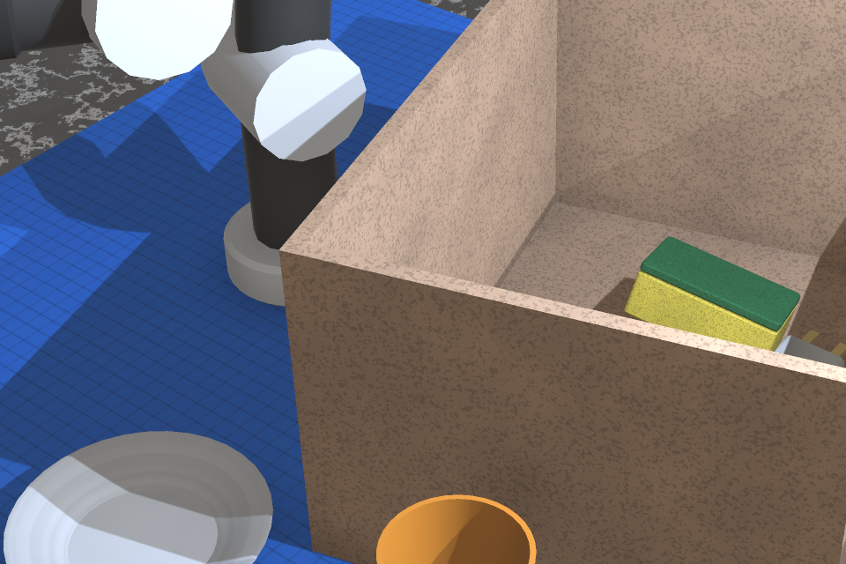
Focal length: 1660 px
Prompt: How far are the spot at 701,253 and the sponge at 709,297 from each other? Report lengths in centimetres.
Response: roughly 6.0 cm

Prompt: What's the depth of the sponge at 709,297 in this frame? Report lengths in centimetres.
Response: roughly 104.5 cm

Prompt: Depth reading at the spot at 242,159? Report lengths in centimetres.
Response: roughly 133.2 cm

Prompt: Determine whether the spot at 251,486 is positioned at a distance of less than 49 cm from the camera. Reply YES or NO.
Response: NO

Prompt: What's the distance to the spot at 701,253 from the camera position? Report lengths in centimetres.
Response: roughly 109.8 cm

